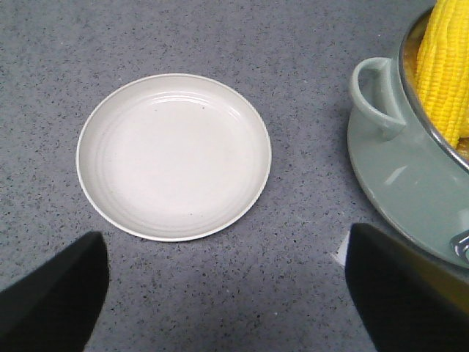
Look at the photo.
which way to nudge the arm for the bright yellow husked corn cob at x=442, y=71, left or right

I'm going with right.

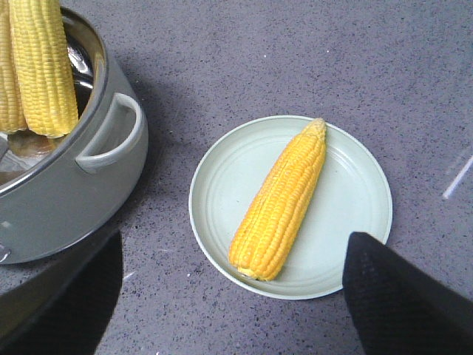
which way to nudge the arm for the white plate at x=352, y=201, left or right

I'm going with right.

